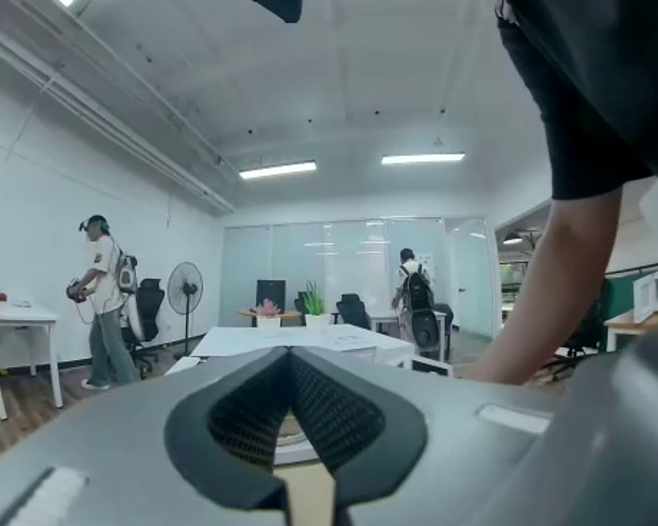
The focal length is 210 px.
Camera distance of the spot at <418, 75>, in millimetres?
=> Roughly 2413 millimetres.
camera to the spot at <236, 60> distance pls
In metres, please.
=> 1.814 metres, roughly.
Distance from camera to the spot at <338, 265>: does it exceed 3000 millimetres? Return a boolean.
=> true
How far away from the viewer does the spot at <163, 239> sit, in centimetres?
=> It's about 317.1 centimetres away.
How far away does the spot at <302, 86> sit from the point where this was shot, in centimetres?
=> The spot at <302, 86> sits about 241.8 centimetres away.
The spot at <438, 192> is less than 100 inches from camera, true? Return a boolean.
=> false
